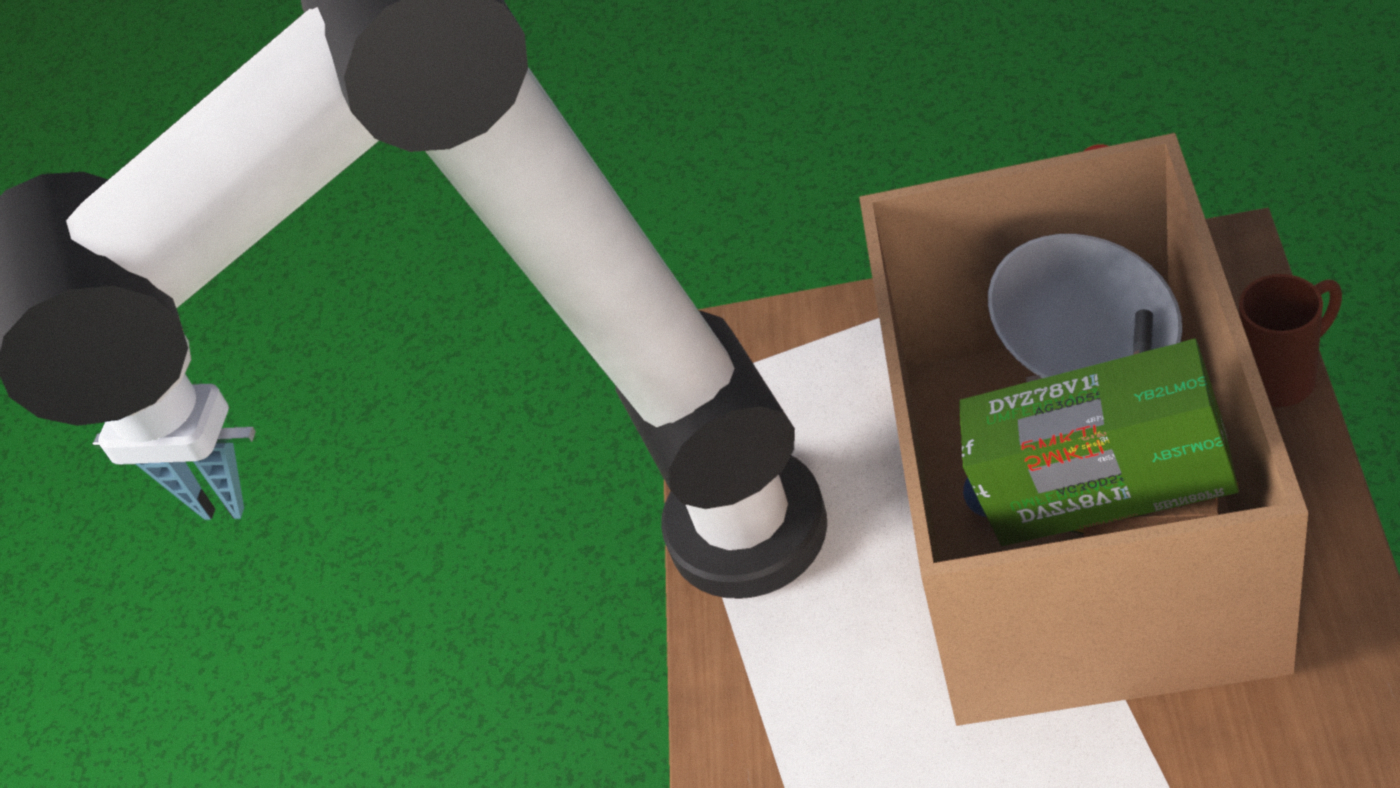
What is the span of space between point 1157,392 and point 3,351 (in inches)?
29.10

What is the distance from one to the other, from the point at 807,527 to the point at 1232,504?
0.348m

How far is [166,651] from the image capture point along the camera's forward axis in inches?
108.08

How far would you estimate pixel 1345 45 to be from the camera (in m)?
2.995

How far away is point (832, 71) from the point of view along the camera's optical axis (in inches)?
128.74

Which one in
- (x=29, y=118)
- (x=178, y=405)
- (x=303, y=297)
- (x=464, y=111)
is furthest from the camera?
(x=29, y=118)

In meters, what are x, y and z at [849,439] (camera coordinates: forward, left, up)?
(1.511, -0.136, -0.041)

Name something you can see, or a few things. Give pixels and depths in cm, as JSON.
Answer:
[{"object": "box", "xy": [1097, 444], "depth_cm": 114.0}, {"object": "mug", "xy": [1289, 349], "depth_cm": 136.9}]

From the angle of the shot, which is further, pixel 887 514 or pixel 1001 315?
pixel 887 514

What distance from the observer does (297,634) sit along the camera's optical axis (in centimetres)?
270.5

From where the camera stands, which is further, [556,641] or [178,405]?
[556,641]

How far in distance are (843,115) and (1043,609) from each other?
211.3cm

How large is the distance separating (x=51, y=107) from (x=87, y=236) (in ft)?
10.113

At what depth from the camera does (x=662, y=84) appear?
3364mm

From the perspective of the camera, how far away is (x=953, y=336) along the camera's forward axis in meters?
1.515

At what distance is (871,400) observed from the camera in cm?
153.3

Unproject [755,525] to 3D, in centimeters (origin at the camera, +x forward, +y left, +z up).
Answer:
(140.1, -4.7, -11.1)

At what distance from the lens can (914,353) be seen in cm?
153.1
